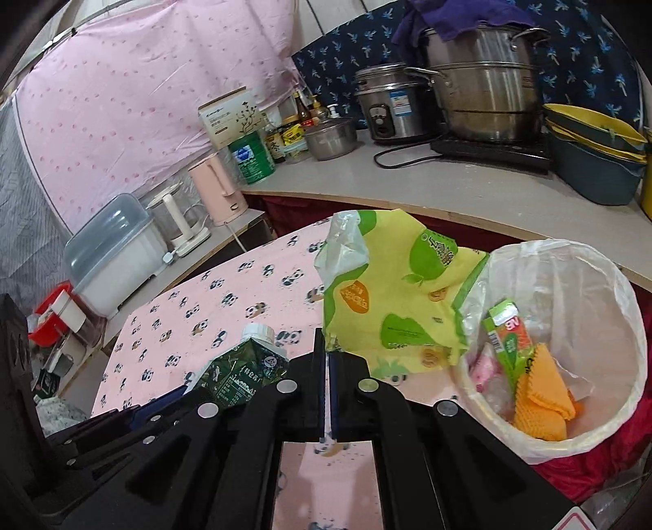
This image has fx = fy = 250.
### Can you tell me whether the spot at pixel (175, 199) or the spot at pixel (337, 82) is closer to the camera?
Pretty sure it's the spot at pixel (175, 199).

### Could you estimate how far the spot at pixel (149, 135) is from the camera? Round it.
Looks like 68 centimeters.

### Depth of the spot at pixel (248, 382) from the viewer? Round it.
About 17 centimeters from the camera.

